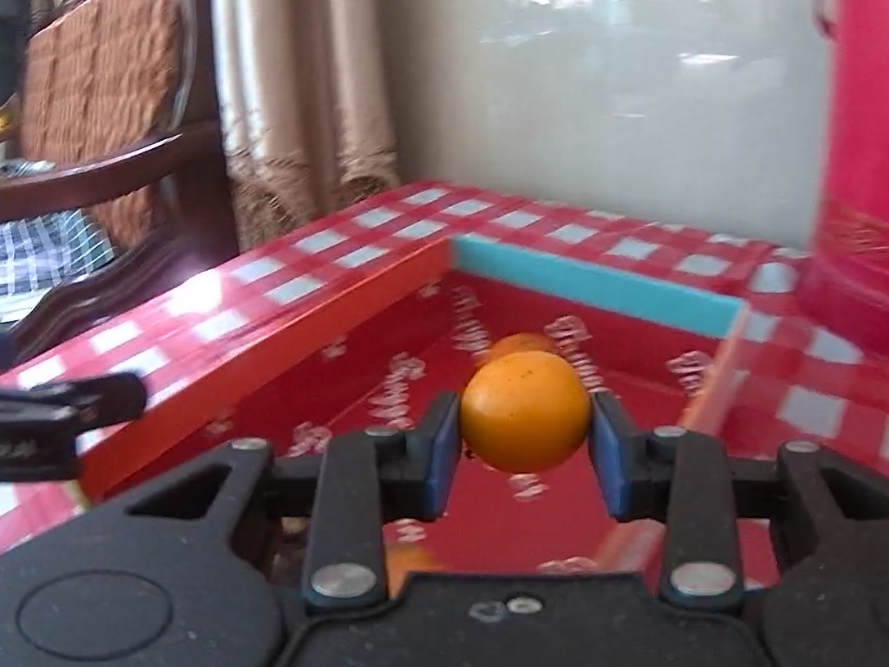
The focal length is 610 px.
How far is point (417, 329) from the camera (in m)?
0.329
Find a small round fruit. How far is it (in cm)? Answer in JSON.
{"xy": [524, 409], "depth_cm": 12.5}
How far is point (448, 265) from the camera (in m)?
0.342
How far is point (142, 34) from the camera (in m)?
0.740
